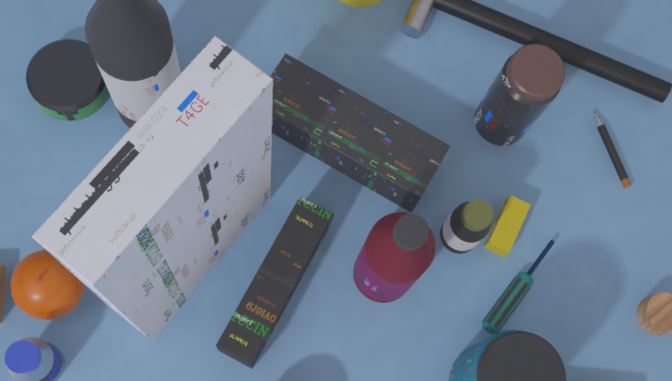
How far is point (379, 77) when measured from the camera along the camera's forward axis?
1004mm

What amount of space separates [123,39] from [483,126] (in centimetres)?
40.9

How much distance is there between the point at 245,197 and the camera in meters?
0.83

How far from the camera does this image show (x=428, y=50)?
1.02m

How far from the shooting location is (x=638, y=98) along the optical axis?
102.3 centimetres

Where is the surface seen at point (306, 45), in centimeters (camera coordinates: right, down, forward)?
(-3.4, -16.7, 100.8)

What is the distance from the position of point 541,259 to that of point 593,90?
8.67 inches

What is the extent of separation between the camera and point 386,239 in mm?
780

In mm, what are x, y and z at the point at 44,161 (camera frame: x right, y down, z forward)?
(-315, -32, 946)

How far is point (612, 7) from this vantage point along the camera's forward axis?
3.458 ft

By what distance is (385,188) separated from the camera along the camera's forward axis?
0.94 metres

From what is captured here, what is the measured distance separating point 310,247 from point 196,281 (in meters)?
0.12

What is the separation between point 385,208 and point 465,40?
9.00 inches

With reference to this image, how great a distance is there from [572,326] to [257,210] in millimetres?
361

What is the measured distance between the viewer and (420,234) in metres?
0.75

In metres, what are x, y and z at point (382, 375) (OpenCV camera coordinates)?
(0.048, 0.193, 0.910)

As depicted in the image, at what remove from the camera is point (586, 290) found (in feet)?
3.13

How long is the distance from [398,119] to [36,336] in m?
0.44
